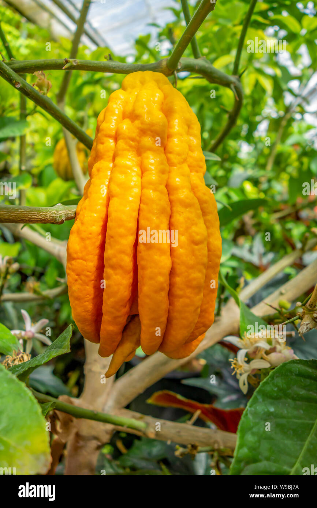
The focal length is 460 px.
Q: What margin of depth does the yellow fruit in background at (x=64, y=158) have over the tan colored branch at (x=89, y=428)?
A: around 19.5 centimeters
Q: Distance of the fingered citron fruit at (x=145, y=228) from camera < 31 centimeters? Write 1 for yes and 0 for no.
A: 1
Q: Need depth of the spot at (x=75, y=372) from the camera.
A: around 62.8 centimeters
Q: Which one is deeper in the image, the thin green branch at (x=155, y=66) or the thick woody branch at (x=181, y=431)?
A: the thick woody branch
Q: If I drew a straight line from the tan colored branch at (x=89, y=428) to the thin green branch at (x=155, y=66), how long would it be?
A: around 27.5 centimeters
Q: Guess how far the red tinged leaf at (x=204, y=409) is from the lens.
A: around 40.3 centimeters
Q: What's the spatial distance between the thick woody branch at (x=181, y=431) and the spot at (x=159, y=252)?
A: around 19.1 centimeters
